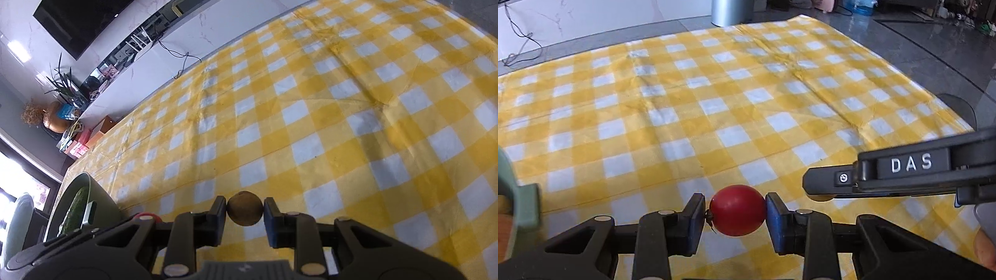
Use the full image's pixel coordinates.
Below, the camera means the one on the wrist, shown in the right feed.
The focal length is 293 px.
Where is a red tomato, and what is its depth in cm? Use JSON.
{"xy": [736, 209], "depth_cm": 14.3}
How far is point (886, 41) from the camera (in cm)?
179.5
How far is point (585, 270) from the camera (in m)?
0.060
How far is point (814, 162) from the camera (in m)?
0.295
